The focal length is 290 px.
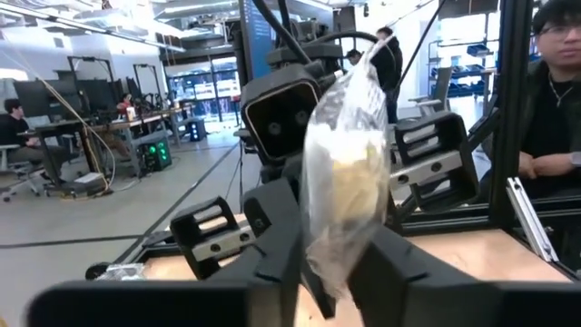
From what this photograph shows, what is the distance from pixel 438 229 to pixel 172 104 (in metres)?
5.224

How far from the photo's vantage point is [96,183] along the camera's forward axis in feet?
12.923

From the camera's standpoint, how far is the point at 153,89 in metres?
5.059

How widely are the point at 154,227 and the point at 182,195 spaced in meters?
0.765

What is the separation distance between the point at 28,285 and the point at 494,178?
283.6cm

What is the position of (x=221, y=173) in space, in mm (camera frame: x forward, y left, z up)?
(4112, 1002, -103)

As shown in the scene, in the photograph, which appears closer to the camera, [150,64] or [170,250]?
[170,250]

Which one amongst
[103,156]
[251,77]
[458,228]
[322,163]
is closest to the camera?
[322,163]

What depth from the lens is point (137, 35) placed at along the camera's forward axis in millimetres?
4885

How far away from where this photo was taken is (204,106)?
5150 mm

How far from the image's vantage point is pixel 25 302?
1873 mm

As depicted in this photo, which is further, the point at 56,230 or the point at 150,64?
the point at 150,64

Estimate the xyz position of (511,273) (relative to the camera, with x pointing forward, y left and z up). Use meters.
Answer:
(0.449, -0.338, -0.165)

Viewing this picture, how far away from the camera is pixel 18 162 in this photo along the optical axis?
3.860 m

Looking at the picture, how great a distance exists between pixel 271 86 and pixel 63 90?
16.166ft

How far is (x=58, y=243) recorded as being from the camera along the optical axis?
2.628m

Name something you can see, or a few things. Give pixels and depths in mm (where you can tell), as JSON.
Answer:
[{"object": "clear wrapper", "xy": [335, 259]}, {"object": "table", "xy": [490, 257], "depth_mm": 489}]

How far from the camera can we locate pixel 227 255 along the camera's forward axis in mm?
190
